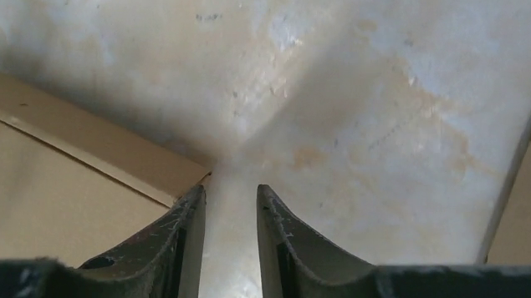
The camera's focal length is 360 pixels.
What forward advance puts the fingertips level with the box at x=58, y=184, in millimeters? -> Approx. 7 millimeters.
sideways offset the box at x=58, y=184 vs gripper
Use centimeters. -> From here, 7.6 centimeters left.
